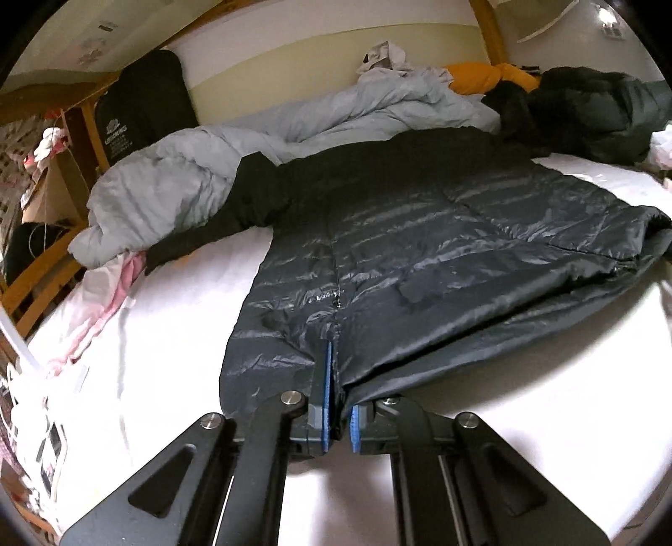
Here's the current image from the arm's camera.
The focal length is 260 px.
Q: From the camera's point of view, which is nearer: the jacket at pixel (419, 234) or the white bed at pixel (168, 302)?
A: The jacket.
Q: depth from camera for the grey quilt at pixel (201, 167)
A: Maybe 0.618 metres.
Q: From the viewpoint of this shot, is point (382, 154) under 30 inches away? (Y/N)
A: Y
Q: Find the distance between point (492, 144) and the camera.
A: I'd estimate 0.447 metres.
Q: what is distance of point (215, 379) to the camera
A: It's 0.209 metres away.
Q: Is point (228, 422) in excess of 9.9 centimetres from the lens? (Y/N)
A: N
